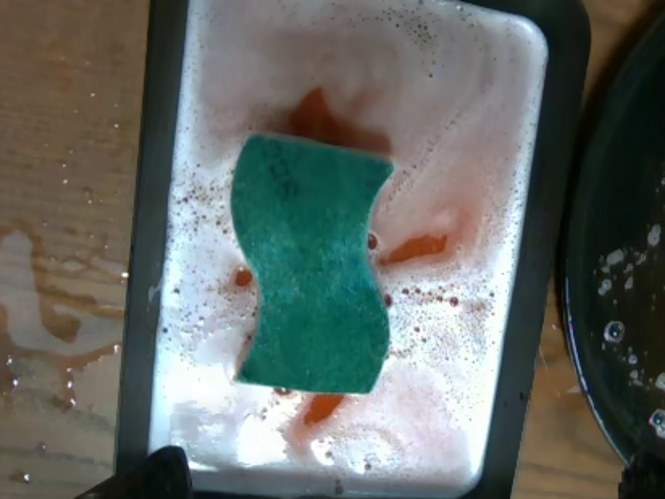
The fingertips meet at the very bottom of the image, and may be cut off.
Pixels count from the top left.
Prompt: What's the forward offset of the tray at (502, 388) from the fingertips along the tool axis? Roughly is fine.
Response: 16 cm

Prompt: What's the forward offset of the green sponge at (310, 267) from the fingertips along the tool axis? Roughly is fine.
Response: 15 cm

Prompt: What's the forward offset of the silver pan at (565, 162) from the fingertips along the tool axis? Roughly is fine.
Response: 21 cm

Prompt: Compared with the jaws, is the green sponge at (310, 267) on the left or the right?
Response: left

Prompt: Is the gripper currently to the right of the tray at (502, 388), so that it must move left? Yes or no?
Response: no

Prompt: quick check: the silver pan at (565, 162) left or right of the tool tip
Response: right

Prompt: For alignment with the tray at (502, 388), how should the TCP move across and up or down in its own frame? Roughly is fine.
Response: 5 cm right / 10 cm down

